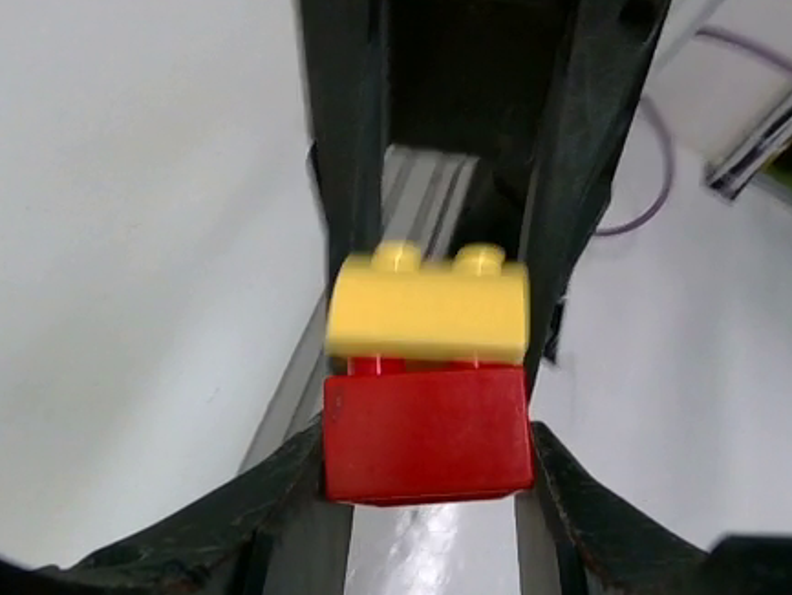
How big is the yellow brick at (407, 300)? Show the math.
True size ~ 3.2 cm
Endpoints: (332, 297), (526, 305)
Size in pixels = sqrt((526 - 332)**2 + (305 - 297)**2) = 194 px
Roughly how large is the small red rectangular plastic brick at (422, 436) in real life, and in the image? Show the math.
True size ~ 3.2 cm
Endpoints: (325, 444), (527, 429)
Size in pixels = sqrt((527 - 325)**2 + (444 - 429)**2) = 203 px
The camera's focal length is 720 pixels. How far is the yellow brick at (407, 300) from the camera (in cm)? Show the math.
Depth = focal length * true size / size in pixels = 720 * 3.2 / 194 = 11.9 cm
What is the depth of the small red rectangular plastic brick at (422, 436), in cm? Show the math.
Depth = focal length * true size / size in pixels = 720 * 3.2 / 203 = 11.3 cm
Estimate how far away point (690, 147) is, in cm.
85.0
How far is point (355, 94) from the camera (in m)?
0.140
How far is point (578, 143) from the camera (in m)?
0.141
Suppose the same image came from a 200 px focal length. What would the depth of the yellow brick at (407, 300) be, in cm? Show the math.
Depth = focal length * true size / size in pixels = 200 * 3.2 / 194 = 3.3 cm
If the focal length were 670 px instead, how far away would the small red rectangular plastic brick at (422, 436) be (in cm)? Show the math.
Depth = focal length * true size / size in pixels = 670 * 3.2 / 203 = 10.6 cm
